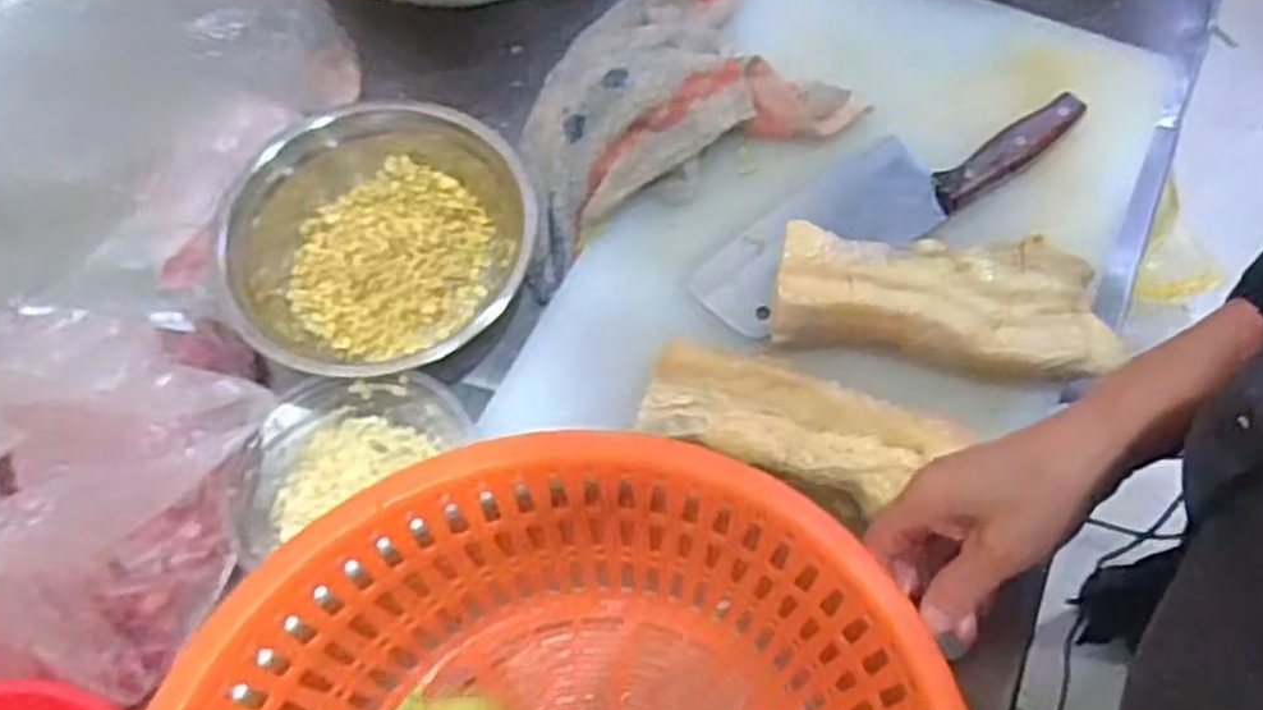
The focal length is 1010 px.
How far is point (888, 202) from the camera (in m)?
0.67
